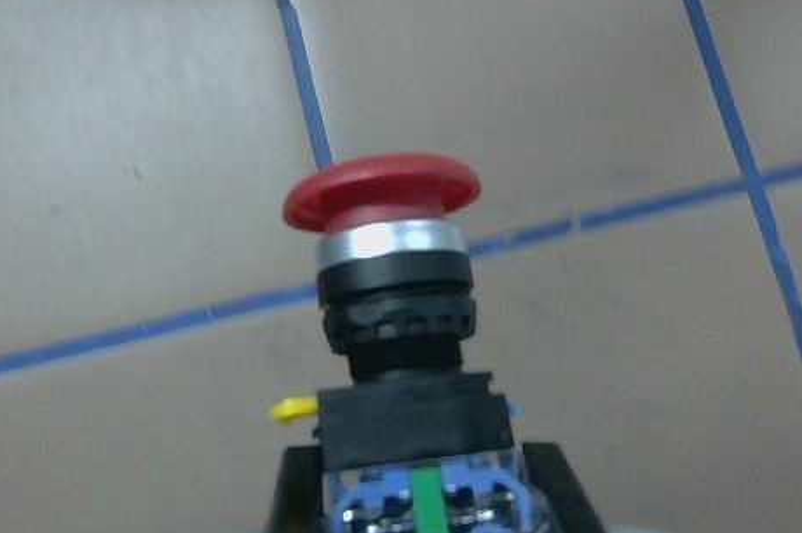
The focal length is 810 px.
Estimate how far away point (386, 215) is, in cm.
15.7
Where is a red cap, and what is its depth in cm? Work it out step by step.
Location: (389, 187)
Opposite edges: (285, 204), (476, 176)
Size in the image = sqrt((476 - 285)^2 + (204 - 176)^2) = 193 px
True size ≈ 3.9 cm
Distance = focal length * true size / size in the image = 810 * 3.9 / 193 = 16.4 cm
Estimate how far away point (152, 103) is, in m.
0.489
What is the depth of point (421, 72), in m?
0.488
